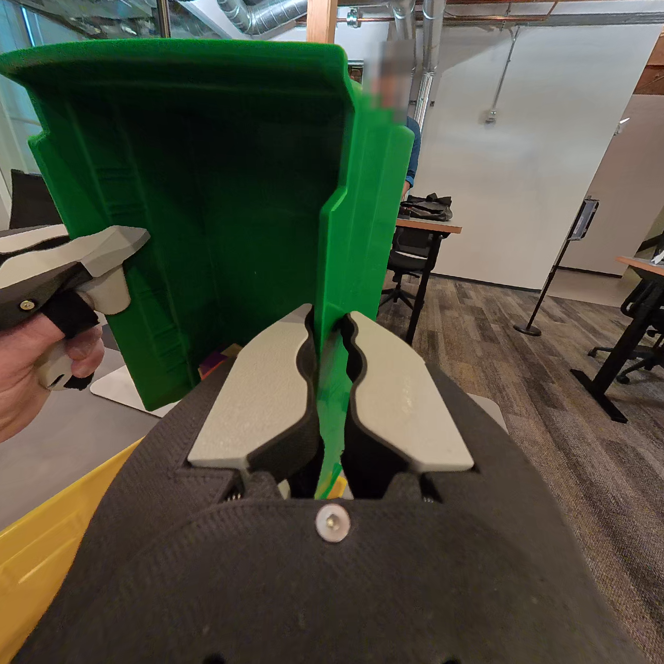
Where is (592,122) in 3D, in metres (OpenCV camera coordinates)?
(3.039, -2.441, 3.253)

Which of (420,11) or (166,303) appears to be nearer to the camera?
(166,303)

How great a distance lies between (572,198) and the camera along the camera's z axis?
3572mm

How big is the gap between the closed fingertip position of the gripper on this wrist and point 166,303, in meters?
0.188

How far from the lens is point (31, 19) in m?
3.607

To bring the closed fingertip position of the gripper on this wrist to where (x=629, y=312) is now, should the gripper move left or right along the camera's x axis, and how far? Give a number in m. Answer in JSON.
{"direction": "right", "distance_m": 2.328}

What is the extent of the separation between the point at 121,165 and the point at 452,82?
15.345 ft

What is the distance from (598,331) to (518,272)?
1.380 metres

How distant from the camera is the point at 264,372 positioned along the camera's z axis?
0.088 m

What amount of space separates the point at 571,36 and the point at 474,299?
294.9 centimetres

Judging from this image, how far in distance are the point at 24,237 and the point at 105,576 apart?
0.251 meters

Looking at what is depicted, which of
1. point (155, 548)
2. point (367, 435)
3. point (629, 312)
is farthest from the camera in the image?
point (629, 312)

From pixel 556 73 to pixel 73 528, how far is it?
200.76 inches

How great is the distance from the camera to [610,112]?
3.181m

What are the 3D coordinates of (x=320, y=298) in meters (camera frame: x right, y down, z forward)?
(-0.005, -0.014, 0.112)

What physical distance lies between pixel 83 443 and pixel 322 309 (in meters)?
0.487

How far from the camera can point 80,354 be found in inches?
8.63

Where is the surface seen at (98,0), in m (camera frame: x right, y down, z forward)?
(-2.698, -3.827, 3.213)

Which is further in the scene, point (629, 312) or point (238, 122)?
point (629, 312)

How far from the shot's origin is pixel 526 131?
3425 mm

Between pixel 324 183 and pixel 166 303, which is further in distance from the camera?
pixel 166 303

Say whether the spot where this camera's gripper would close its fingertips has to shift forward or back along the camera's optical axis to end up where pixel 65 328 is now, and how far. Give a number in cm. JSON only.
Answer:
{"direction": "forward", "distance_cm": 4.1}

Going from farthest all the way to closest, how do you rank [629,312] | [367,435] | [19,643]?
1. [629,312]
2. [19,643]
3. [367,435]

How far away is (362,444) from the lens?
0.229 ft

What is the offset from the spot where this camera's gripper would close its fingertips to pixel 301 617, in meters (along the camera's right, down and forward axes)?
(-0.005, 0.050, -0.104)

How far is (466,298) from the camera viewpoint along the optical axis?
141.78 inches

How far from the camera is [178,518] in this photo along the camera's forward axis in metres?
0.053
